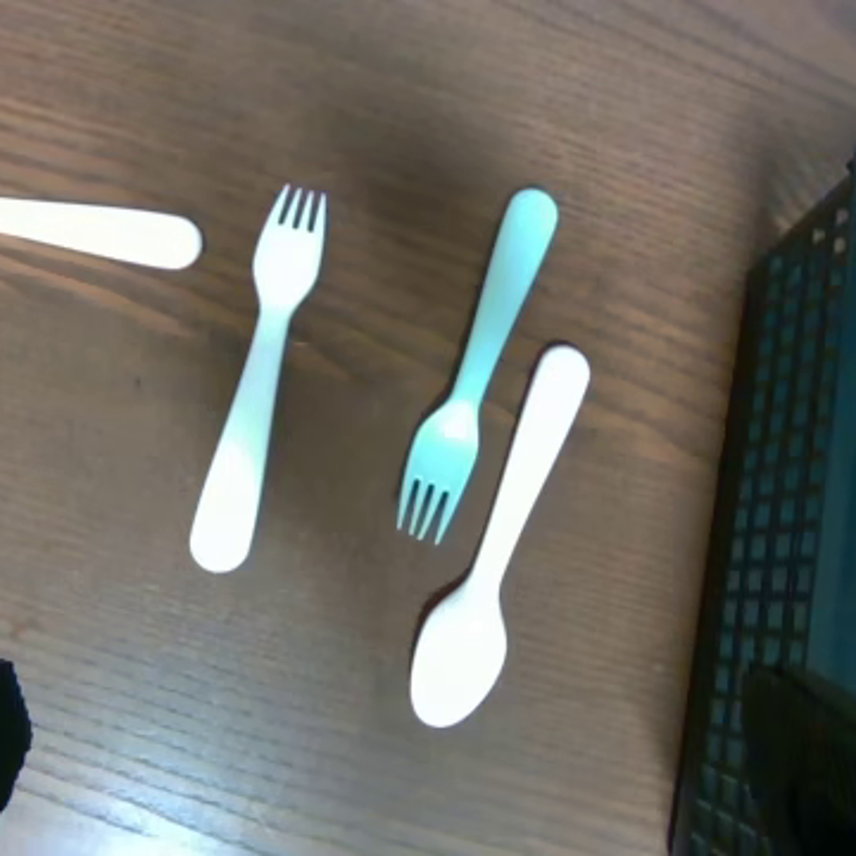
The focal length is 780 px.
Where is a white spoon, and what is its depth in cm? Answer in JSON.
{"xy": [460, 643], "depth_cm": 29.4}
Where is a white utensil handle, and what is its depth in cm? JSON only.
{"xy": [134, 236], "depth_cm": 30.9}
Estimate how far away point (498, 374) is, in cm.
32.2
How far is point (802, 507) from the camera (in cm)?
25.8
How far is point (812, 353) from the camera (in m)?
0.276
